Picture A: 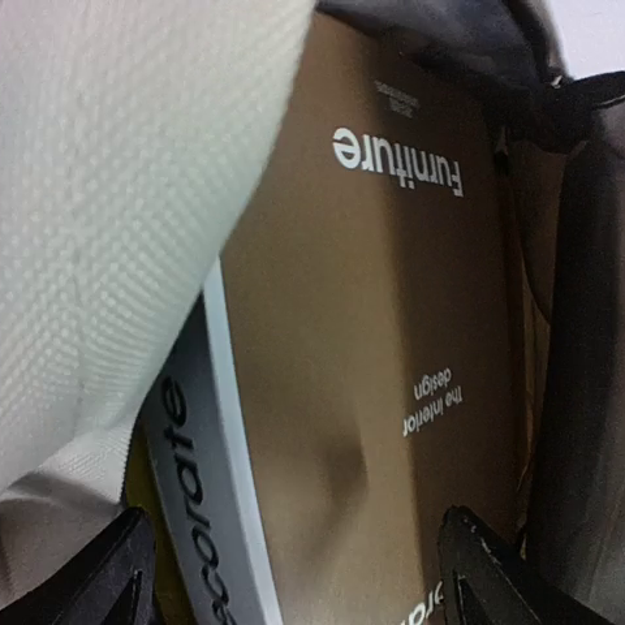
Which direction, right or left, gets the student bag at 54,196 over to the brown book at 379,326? Right
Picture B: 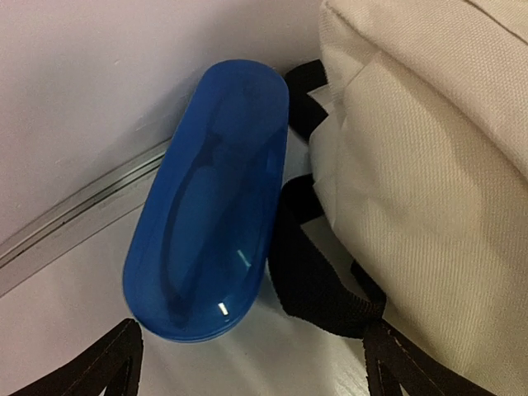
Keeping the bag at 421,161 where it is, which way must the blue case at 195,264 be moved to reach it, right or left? Right
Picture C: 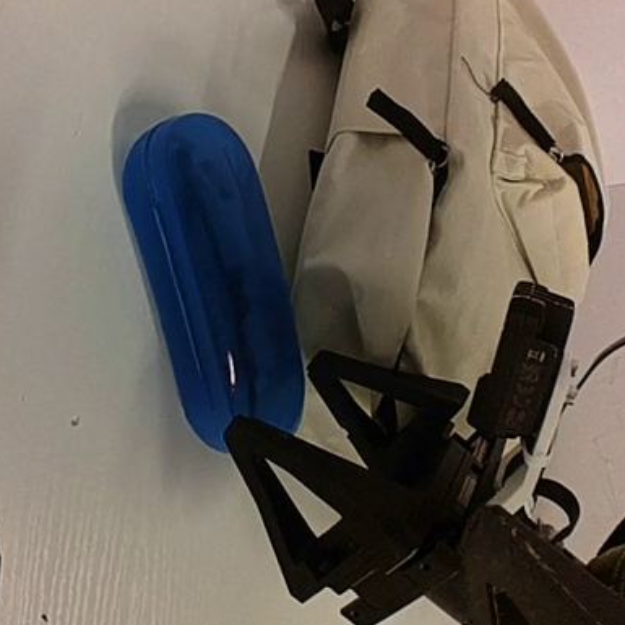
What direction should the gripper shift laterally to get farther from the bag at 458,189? Left
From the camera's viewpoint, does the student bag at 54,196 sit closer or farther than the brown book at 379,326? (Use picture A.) Closer
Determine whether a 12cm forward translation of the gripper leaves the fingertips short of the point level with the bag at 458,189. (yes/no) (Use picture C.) Yes
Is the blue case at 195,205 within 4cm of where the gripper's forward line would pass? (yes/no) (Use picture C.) Yes
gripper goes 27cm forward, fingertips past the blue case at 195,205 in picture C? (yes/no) Yes
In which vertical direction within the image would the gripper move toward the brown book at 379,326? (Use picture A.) Up
